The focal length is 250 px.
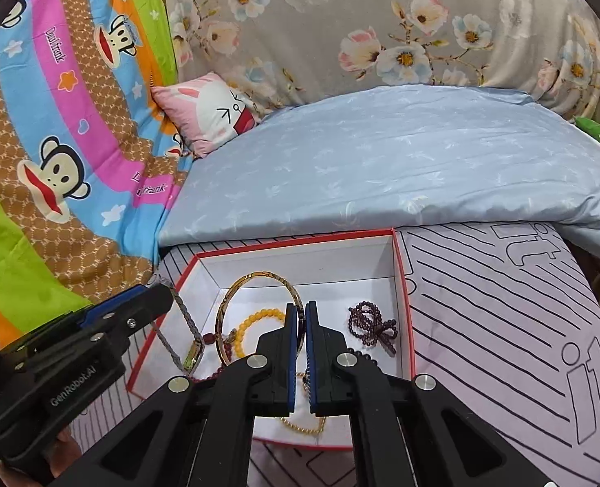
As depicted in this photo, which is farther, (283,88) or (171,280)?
(283,88)

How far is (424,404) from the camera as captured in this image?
0.178 ft

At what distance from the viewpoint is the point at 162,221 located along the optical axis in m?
0.469

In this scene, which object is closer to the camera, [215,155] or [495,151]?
[495,151]

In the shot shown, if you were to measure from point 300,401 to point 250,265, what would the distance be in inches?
6.20

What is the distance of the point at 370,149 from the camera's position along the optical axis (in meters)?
0.460

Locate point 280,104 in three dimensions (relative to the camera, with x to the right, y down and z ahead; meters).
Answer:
(-0.085, -0.608, 0.982)

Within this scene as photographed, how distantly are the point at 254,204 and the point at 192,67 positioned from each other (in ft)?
2.929

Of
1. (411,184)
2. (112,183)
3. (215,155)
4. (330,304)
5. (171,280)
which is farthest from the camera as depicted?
(215,155)

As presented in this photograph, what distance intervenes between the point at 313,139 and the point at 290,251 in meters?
0.433

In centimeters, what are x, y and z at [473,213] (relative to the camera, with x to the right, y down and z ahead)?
(21.9, -4.0, 26.4)

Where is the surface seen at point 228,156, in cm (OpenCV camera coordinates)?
(-21.0, -25.8, 69.6)

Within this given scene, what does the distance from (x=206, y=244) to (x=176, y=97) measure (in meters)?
0.664

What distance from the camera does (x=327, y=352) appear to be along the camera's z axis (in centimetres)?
8.5

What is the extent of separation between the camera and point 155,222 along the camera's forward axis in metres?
0.461

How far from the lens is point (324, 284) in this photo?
27.9cm

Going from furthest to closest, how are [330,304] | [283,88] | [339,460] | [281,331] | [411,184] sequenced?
[283,88] > [411,184] > [330,304] > [339,460] > [281,331]

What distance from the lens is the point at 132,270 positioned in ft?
1.367

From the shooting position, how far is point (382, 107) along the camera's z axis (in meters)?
0.715

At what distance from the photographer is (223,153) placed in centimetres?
74.9

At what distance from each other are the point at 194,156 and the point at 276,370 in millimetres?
885

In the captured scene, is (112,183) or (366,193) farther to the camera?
(112,183)

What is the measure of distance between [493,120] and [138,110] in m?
1.064
